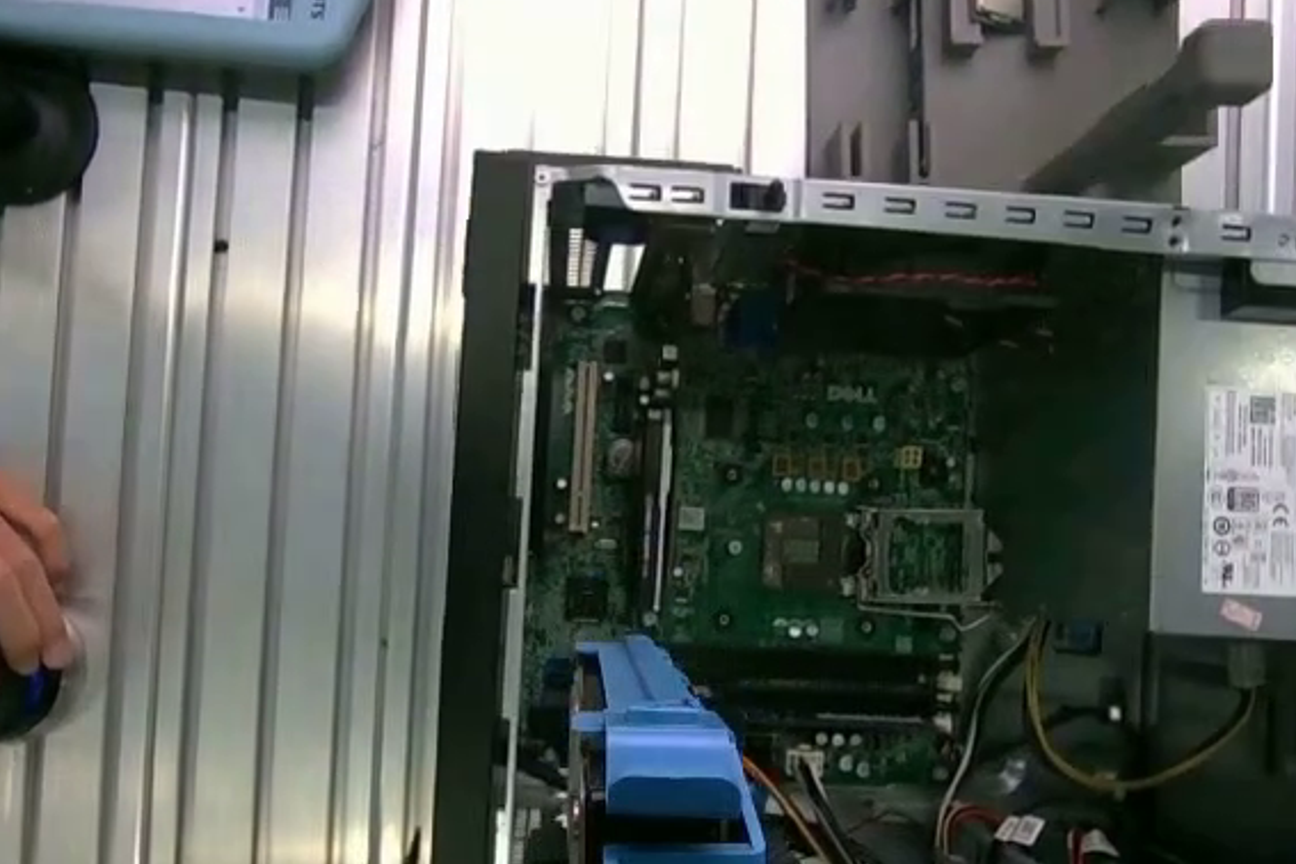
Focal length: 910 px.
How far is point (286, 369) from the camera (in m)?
0.487
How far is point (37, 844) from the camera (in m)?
0.471
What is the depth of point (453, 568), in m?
0.307
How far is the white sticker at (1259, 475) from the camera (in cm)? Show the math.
Actual span: about 7.7 cm
Edges: (1255, 596), (1262, 392)
Span in pixels = sqrt((1262 - 1255)^2 + (596 - 392)^2) = 204 px
Distance = focal length * actual span / span in pixels = 910 * 7.7 / 204 = 34.3 cm
